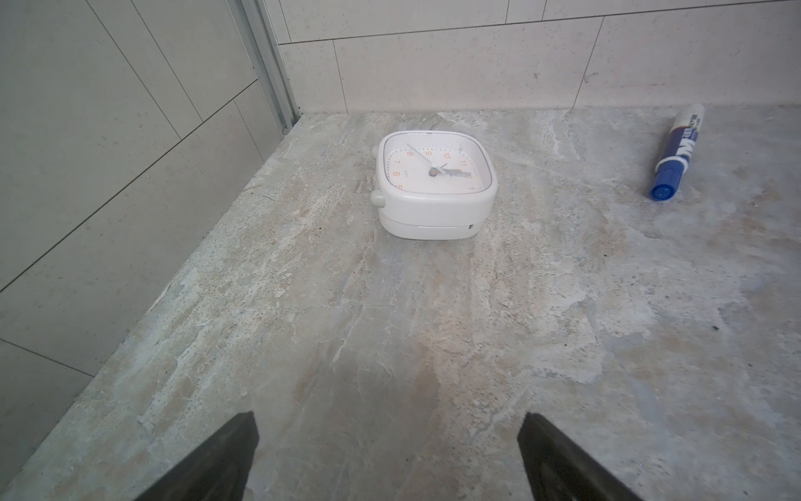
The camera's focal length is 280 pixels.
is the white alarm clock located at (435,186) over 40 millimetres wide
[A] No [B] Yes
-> B
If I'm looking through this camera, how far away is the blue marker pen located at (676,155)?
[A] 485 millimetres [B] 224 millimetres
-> B
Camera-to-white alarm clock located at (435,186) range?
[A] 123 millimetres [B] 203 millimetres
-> B
